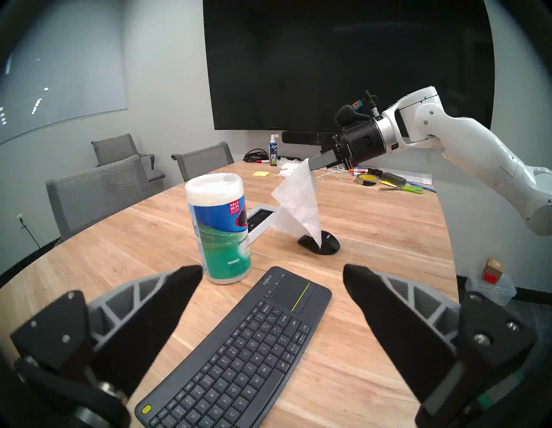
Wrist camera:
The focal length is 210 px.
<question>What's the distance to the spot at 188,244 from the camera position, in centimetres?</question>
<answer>Approximately 57.2 cm.</answer>
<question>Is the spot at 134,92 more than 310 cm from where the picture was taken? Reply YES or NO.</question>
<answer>NO.</answer>
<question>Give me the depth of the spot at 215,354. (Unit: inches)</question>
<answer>Approximately 11.2 in.</answer>
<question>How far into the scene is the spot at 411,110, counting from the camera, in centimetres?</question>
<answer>Approximately 33.6 cm.</answer>
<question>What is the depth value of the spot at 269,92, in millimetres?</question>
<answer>Approximately 1231 mm.</answer>
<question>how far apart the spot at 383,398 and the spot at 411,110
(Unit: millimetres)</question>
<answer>Approximately 453 mm.</answer>
